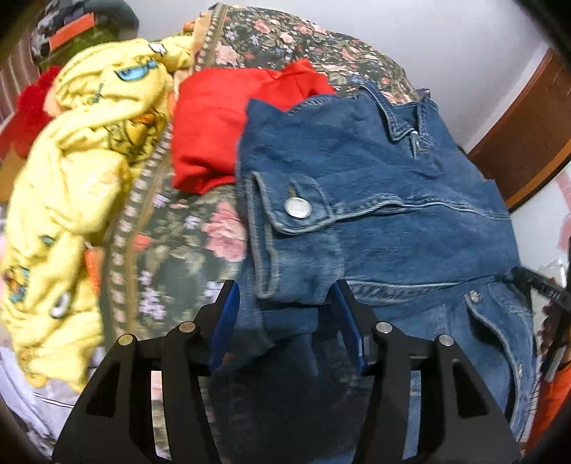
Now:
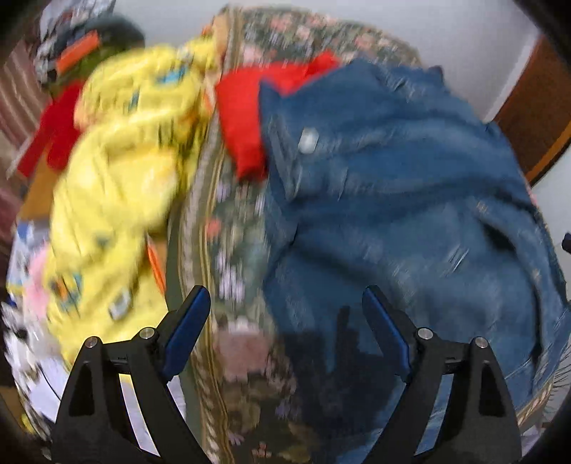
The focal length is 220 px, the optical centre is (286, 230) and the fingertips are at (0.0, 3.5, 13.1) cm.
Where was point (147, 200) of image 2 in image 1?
[88, 202]
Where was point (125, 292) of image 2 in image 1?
[65, 294]
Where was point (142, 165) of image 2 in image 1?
[87, 165]
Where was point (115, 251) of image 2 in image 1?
[57, 251]
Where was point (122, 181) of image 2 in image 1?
[68, 180]
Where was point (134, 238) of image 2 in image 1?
[73, 240]
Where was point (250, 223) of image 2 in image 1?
[178, 238]
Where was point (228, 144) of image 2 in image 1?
[178, 152]
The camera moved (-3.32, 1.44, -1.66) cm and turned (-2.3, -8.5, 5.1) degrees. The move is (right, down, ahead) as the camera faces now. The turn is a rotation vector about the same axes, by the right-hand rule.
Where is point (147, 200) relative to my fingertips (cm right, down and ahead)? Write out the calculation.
Match in image 1: (88, 202)
Lens distortion: too large to triangulate
Depth by eye ≈ 20.2 cm
Right of the camera ≈ -15.0 cm
Down from the camera ≈ -3.2 cm
From the fingertips = (right, down, depth) - fingertips = (-15.0, -3.2, 20.2) - (0.0, 3.5, 13.1) = (-15.0, -6.7, 7.1) cm
Between the fingers? no
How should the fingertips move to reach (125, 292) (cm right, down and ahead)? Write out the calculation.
Match in image 1: (65, 294)
Lens distortion: too large to triangulate
Depth by eye ≈ 19.3 cm
Right of the camera ≈ -18.3 cm
Down from the camera ≈ 7.2 cm
From the fingertips = (right, down, depth) - fingertips = (-18.3, 7.2, 19.3) - (0.0, 3.5, 13.1) = (-18.3, 3.7, 6.2) cm
Between the fingers? no
